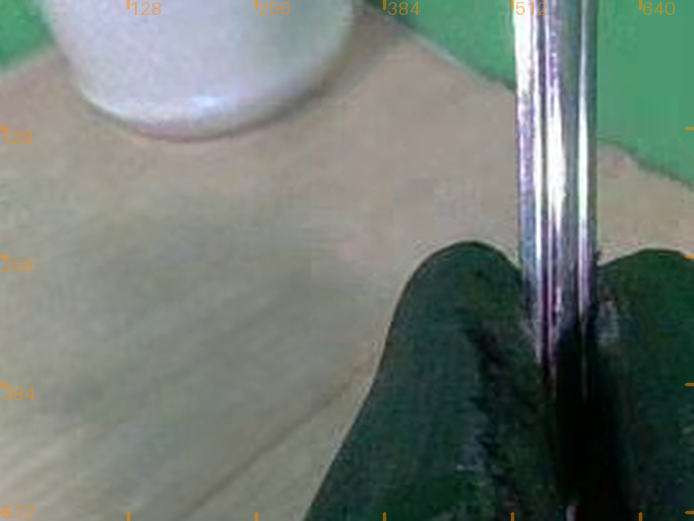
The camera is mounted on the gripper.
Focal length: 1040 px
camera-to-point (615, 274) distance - 84 millimetres
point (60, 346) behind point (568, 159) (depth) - 232 millimetres
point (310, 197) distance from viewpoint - 323 millimetres
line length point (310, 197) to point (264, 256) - 25 millimetres
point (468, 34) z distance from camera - 322 millimetres
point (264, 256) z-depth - 312 millimetres
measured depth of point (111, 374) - 301 millimetres
